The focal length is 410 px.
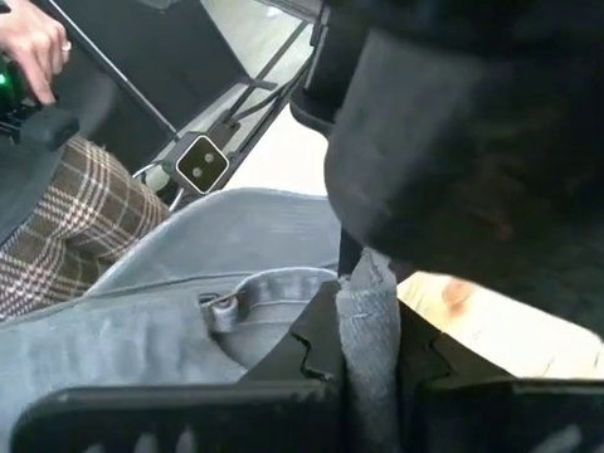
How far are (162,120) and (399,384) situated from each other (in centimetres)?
179.9

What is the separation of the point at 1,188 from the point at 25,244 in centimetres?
11.1

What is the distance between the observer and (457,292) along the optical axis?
0.247 metres

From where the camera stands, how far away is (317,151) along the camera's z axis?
0.383m

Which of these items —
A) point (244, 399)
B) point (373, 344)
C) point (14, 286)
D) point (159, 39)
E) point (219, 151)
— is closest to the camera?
point (244, 399)

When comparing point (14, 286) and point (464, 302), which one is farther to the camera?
point (14, 286)

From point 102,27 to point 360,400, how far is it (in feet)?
5.692

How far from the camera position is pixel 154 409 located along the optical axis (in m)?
0.035

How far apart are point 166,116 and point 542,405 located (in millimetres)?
1843

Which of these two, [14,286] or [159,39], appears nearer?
[14,286]

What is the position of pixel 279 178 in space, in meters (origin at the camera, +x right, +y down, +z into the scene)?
(-0.020, -0.045, 0.385)

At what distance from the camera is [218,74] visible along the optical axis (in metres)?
1.868

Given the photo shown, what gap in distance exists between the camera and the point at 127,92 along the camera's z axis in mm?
1576

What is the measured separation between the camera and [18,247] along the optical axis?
77.8cm

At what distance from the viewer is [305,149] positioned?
0.394 meters

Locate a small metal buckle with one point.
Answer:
[215, 306]

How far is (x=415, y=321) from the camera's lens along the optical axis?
3.10 inches

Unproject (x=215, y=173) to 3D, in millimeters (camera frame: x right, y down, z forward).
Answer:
(-82, -51, 395)
